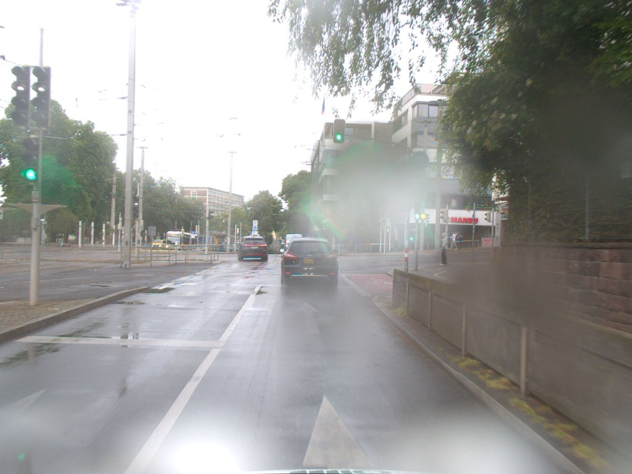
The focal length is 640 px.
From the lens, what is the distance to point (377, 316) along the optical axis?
1237 cm

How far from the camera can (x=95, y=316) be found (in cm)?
1101

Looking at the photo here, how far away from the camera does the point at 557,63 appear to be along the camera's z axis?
1007cm

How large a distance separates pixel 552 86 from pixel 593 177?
1564mm

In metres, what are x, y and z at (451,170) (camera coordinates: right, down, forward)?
(3.45, -1.62, 16.27)

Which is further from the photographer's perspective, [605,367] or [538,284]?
[538,284]

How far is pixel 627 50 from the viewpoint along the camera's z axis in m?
8.57

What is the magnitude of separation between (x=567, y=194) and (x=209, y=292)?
29.5ft

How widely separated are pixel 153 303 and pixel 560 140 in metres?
8.50

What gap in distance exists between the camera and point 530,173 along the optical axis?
12.7 metres

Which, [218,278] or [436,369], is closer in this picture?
[436,369]

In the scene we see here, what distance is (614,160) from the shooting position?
941 cm

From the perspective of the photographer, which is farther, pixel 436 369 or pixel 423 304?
pixel 423 304

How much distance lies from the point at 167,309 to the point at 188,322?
2.31m

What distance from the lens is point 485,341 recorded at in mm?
7419

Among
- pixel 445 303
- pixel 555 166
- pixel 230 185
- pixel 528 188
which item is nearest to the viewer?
pixel 445 303

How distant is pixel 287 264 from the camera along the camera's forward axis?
62.8ft

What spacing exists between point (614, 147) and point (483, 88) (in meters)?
3.23

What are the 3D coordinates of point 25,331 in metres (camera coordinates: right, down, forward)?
(-4.24, 1.31, 9.26)

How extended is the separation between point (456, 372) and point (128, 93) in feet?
81.6

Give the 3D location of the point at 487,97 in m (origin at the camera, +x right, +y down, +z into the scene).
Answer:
(3.19, -2.47, 11.88)

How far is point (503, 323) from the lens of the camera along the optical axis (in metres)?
6.77

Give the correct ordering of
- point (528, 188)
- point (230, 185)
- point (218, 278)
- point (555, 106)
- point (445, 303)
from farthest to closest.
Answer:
point (230, 185), point (218, 278), point (528, 188), point (555, 106), point (445, 303)
